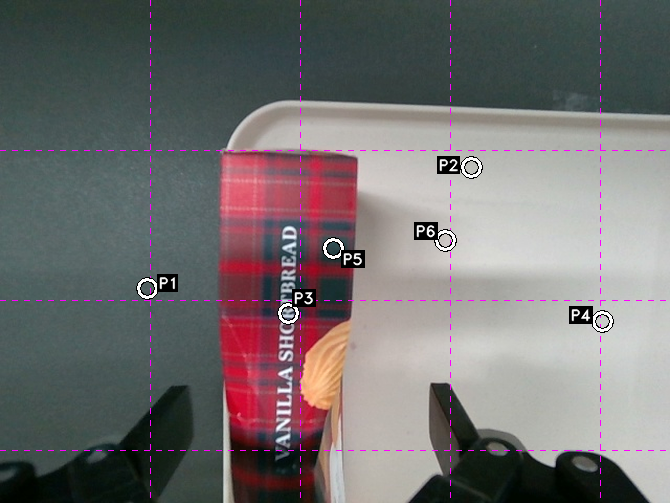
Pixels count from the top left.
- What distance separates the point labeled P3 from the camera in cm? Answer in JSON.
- {"estimate_cm": 11.8}
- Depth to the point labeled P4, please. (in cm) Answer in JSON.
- {"estimate_cm": 23.3}
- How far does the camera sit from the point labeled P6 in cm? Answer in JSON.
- {"estimate_cm": 22.5}
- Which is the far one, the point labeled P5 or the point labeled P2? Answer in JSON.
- {"estimate": "point labeled P2"}
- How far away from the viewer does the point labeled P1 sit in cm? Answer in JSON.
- {"estimate_cm": 21.9}
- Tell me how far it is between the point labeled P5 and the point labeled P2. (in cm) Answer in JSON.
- {"estimate_cm": 13.7}
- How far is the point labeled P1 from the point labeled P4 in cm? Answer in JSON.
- {"estimate_cm": 25.8}
